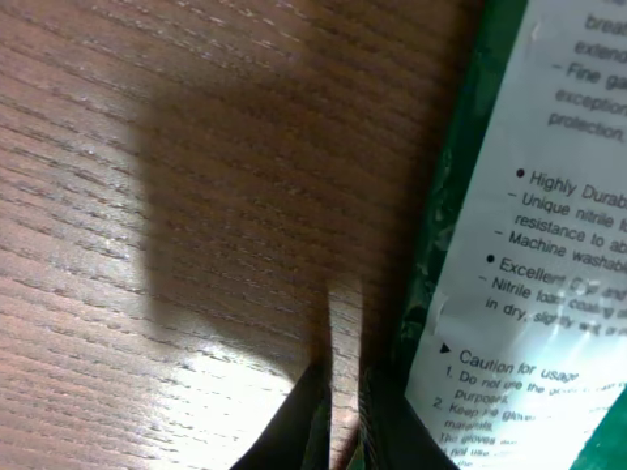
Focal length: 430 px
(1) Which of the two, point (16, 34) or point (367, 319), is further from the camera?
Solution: Point (367, 319).
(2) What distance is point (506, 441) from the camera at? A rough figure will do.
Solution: 8cm.
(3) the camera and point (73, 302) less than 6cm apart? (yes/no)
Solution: No.
